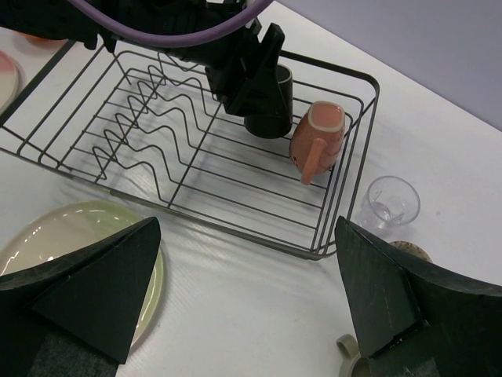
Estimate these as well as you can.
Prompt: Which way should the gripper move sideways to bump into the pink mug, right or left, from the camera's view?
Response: Right.

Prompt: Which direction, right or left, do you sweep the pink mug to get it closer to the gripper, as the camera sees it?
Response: Left.

